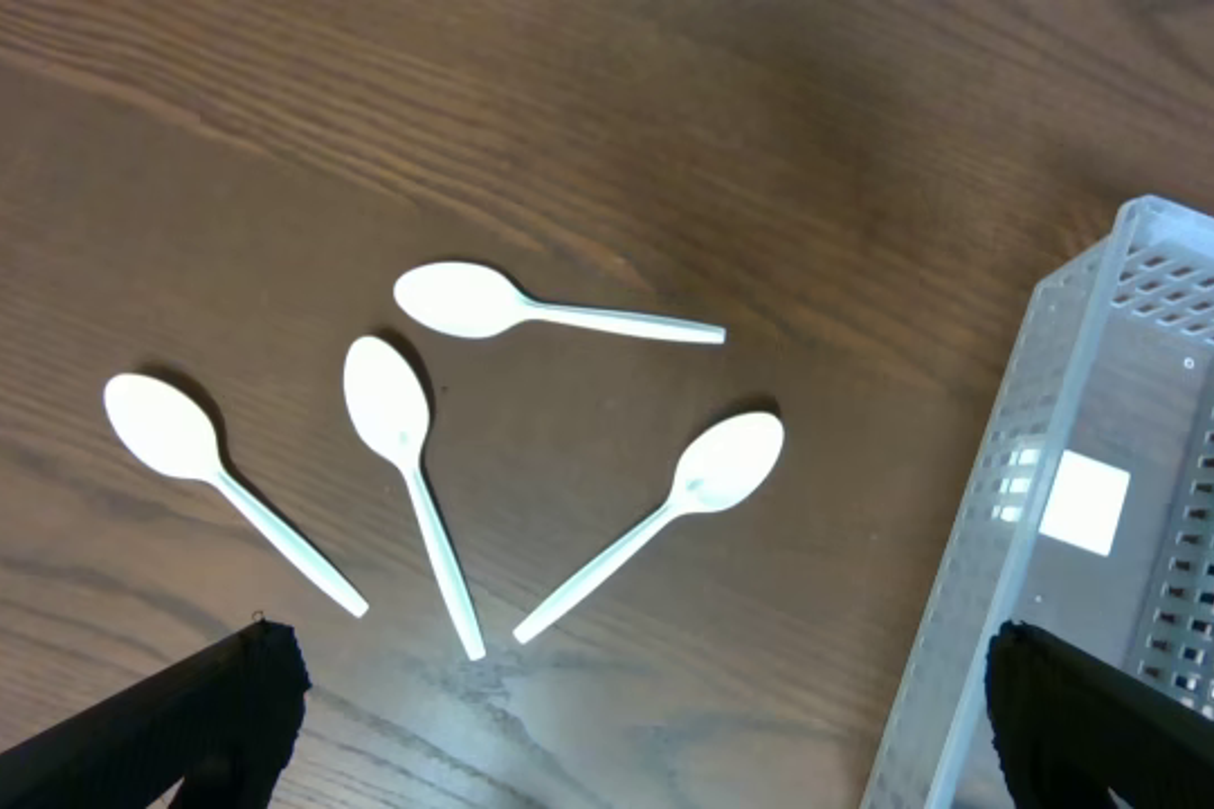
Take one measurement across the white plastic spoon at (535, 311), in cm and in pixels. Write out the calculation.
Physical span ≈ 17.0 cm
Edges: (394, 288), (720, 342)
Span in the image = sqrt((720 - 394)^2 + (342 - 288)^2) = 330 px
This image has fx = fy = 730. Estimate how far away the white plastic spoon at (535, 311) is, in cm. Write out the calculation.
Depth = focal length * physical span / span in the image = 730 * 17.0 / 330 = 37.6 cm
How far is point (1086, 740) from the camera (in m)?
0.074
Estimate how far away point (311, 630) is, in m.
0.362
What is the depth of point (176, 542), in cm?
36.6
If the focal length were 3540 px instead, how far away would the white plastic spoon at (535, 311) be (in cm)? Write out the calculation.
Depth = focal length * physical span / span in the image = 3540 * 17.0 / 330 = 182.4 cm
